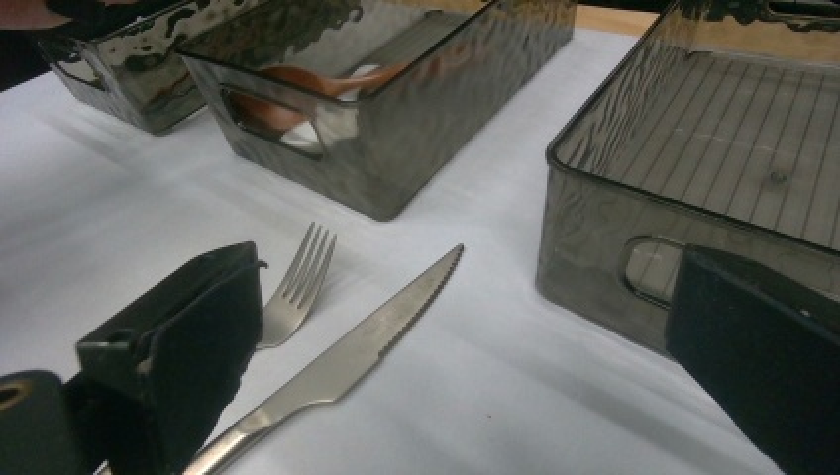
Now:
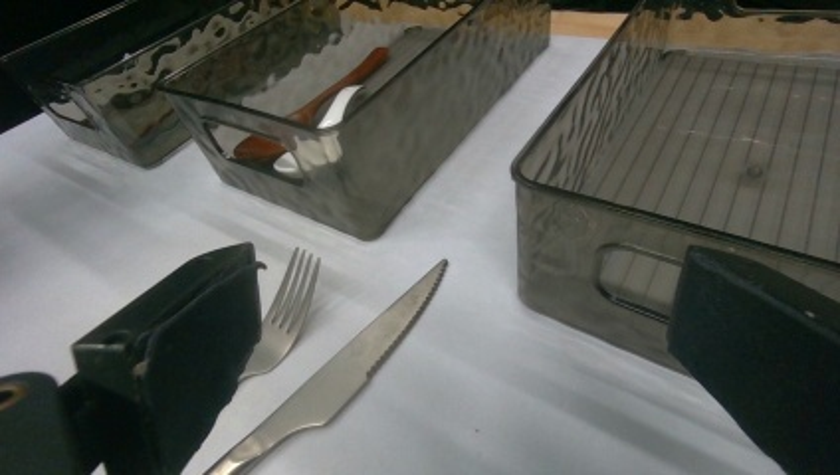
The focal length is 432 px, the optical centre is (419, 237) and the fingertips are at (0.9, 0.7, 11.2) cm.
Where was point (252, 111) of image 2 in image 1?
[275, 80]
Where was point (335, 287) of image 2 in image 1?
[348, 266]
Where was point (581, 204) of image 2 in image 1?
[617, 193]
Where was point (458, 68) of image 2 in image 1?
[485, 52]
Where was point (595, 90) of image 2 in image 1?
[628, 81]
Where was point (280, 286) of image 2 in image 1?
[292, 261]
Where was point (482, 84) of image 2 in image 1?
[506, 71]
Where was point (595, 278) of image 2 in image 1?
[621, 270]
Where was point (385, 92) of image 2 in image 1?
[412, 69]
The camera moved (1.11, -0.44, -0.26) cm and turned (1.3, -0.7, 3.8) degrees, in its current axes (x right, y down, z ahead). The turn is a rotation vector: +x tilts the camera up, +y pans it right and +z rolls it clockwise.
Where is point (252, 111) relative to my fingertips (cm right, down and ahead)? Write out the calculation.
Match in image 1: (275, 80)
Lens distortion: small
Without the rotation = (275, 80) rotated by (-1.3, 0.7, -3.8) degrees = (272, 101)
Disparity in x = 272 − 252 = 20 px
Pixels from centre = 272 − 419 = -147 px
Depth = (focal length × move right − pixels from centre × move ahead) / disparity = (432 × 1.11 − (-147) × (-0.26)) / 20 = (479.52 − 38.22) / 20 = 441.3 / 20 = 22.1 cm
Right of the camera = (x − centre x) × depth / focal length = (252 − 419) × 22.1 / 432 = -8.5 cm
Down from the camera = (y − centre y) × depth / focal length = (111 − 237) × 22.1 / 432 = -6.4 cm
From the fingertips = (right, down, depth) − fingertips = (-8.5, -6.4, 22.1) − (0.9, 0.7, 11.2) = (-9.4, -7.1, 10.9) cm
Between the fingers? no
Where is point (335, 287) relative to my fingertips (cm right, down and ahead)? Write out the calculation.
Match in image 1: (348, 266)
Lens distortion: small
Without the rotation = (348, 266) rotated by (-1.3, 0.7, -3.8) degrees = (356, 280)
Disparity in x = 356 − 335 = 21 px
Pixels from centre = 356 − 419 = -63 px
Depth = (focal length × move right − pixels from centre × move ahead) / disparity = (432 × 1.11 − (-63) × (-0.26)) / 21 = (479.52 − 16.38) / 21 = 463.14 / 21 = 22.1 cm
Right of the camera = (x − centre x) × depth / focal length = (335 − 419) × 22.1 / 432 = -4.3 cm
Down from the camera = (y − centre y) × depth / focal length = (287 − 237) × 22.1 / 432 = 2.6 cm
From the fingertips = (right, down, depth) − fingertips = (-4.3, 2.6, 22.1) − (0.9, 0.7, 11.2) = (-5.2, 1.9, 10.9) cm
Between the fingers? no
